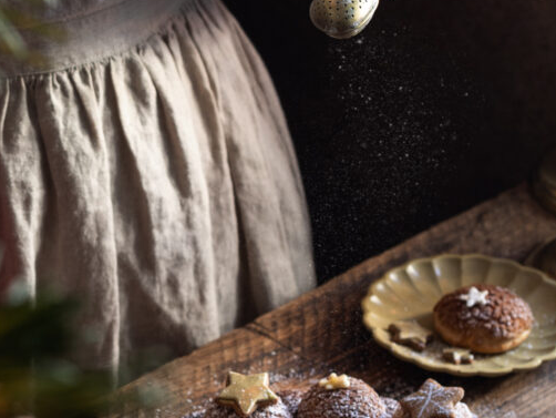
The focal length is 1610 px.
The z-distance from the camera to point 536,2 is 1.67 m.
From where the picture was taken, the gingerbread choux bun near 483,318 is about 1.29 m away.
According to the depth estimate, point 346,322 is 1.36 m from the camera.
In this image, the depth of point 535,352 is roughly 1.29 m.
